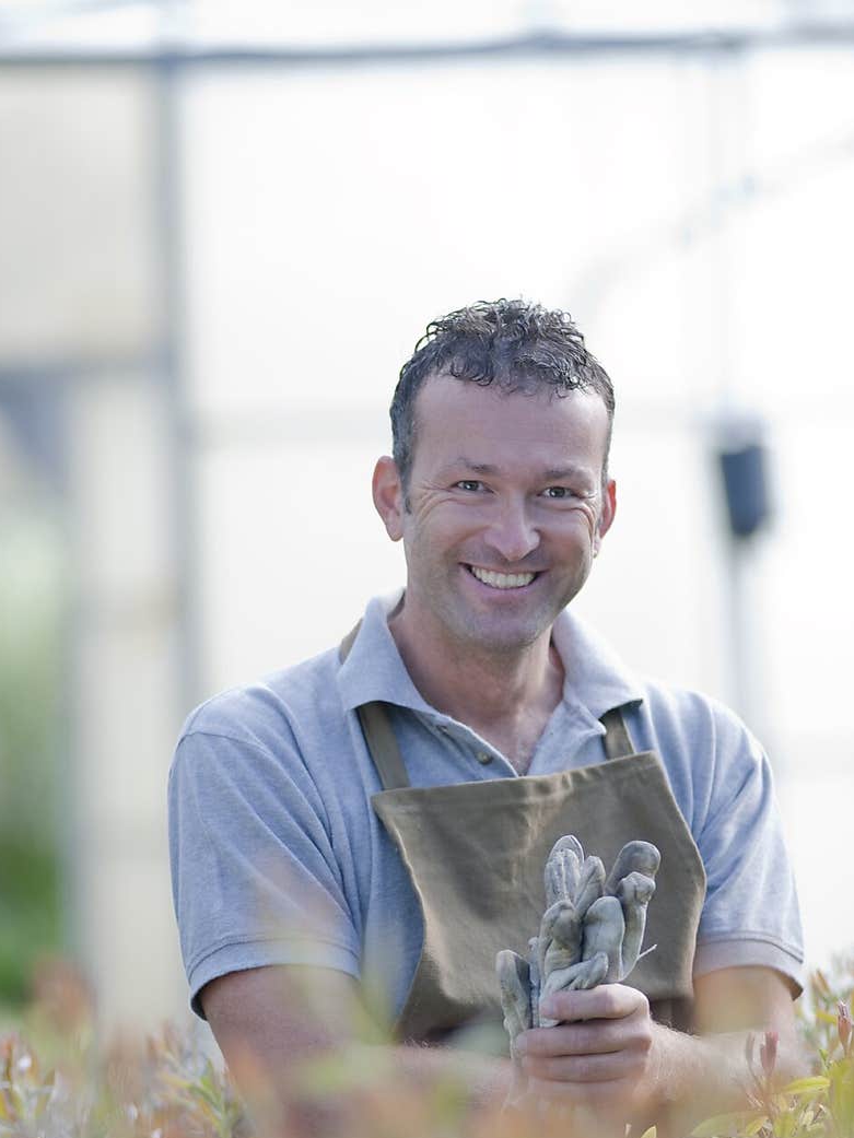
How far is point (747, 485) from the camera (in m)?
8.878
